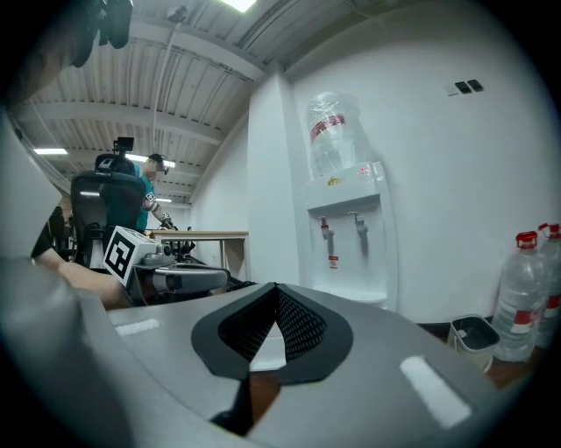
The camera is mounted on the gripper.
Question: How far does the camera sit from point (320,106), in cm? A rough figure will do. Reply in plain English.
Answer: Depth: 46 centimeters.

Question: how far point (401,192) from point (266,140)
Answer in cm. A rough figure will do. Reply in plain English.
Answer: It's about 104 centimeters.

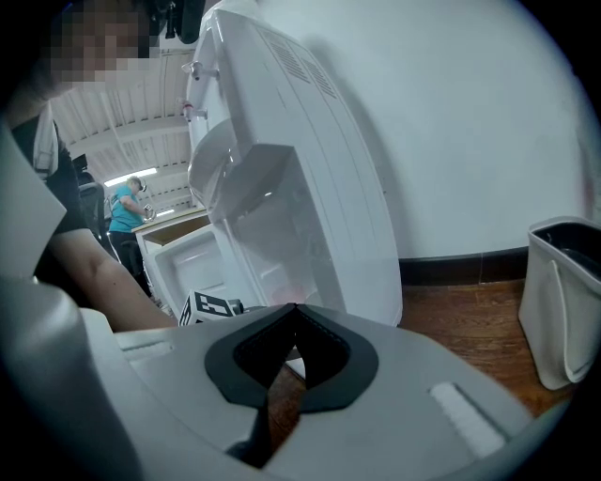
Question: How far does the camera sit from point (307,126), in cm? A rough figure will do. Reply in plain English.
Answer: Depth: 14 centimeters.

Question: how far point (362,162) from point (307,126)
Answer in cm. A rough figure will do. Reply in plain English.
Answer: It's about 14 centimeters.

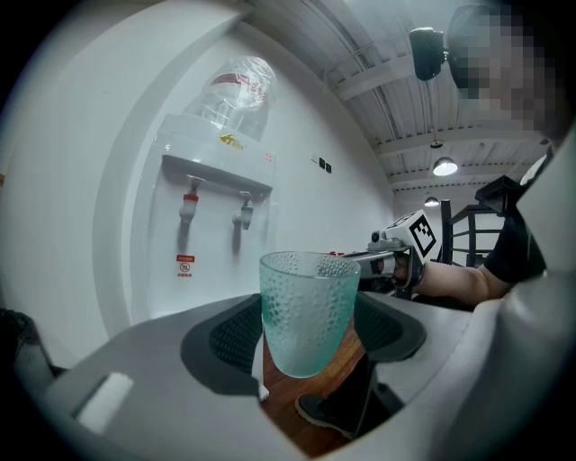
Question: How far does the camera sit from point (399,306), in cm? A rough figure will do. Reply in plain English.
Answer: Depth: 7 centimeters.

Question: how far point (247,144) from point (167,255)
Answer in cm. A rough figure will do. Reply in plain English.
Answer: It's about 29 centimeters.

